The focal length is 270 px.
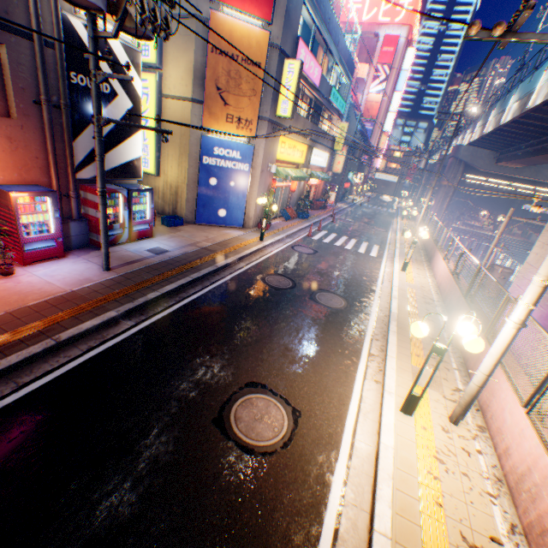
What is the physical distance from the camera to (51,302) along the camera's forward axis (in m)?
6.55

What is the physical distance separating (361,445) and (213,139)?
13.5 m

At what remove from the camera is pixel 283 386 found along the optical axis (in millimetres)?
5770

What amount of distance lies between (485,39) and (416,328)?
4.28 metres

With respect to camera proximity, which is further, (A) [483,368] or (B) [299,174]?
(B) [299,174]

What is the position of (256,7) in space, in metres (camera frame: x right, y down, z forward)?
(-0.75, -11.37, 11.68)

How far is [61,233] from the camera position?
8352mm

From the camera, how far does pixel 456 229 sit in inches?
1515

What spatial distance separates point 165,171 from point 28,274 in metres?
8.64

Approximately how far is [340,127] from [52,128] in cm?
2486

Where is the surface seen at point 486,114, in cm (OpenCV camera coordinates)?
(2014, -1512, 2594)

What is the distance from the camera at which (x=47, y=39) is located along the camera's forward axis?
735cm

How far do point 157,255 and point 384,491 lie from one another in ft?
30.9

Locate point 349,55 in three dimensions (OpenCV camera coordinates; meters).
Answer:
(6.22, -17.95, 22.48)

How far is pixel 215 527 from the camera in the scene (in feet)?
11.3

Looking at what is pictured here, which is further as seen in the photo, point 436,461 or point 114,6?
point 114,6

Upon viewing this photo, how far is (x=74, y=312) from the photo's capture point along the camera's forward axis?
6.38m

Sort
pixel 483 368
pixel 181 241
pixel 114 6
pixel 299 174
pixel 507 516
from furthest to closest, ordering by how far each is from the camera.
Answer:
pixel 299 174 > pixel 181 241 > pixel 114 6 > pixel 483 368 > pixel 507 516

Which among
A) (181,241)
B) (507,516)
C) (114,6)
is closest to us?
(507,516)

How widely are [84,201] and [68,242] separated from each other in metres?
1.52

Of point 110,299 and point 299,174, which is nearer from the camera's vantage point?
point 110,299

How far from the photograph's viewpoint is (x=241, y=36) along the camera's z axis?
1194cm

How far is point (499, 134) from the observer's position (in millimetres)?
24219
